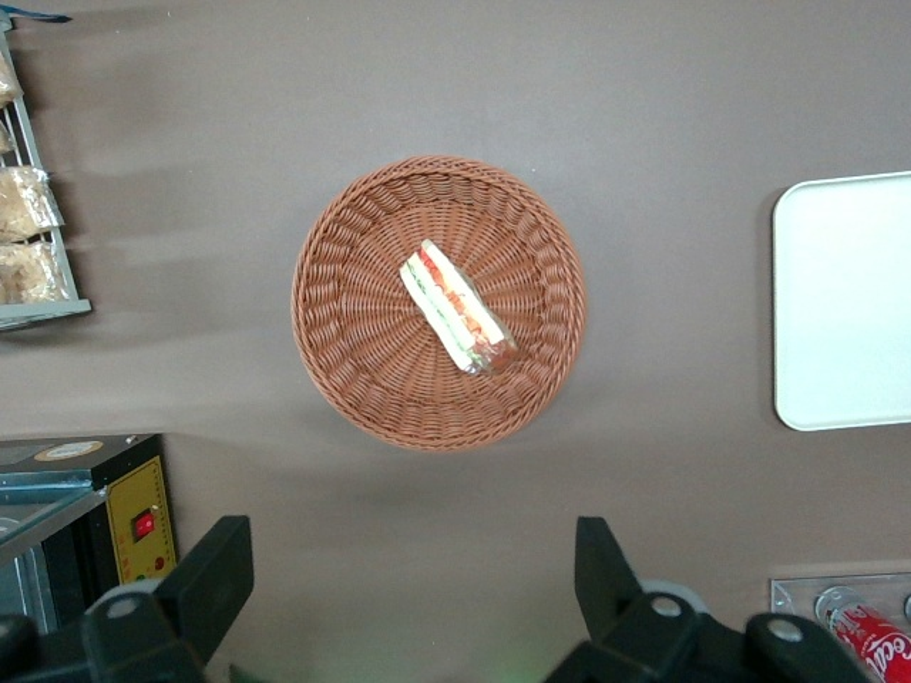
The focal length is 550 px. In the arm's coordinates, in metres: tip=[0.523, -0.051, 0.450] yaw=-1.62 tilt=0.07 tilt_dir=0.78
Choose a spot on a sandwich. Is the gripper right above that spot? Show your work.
Sandwich: at (456, 306)
Going straight down, the gripper lands at: (462, 361)
Error right in the image ≈ -0.006 m
Error up in the image ≈ 0.049 m
Image right, in the arm's axes = (cos(yaw), sin(yaw)) = (cos(-1.62), sin(-1.62)) = (-0.049, -0.999)
Image up, in the arm's axes = (-sin(yaw), cos(yaw)) = (0.999, -0.049)
Move = error right × image right + error up × image up = -0.006 × (-0.049, -0.999) + 0.049 × (0.999, -0.049) = (0.049, 0.004) m
Goal = tip + move = (0.523, -0.051) + (0.049, 0.004) = (0.572, -0.047) m
Distance to move = √(0.049² + 0.004²) = 0.049 m
Lined up (within 0.02 m)? 0.049 ≥ 0.02, so no
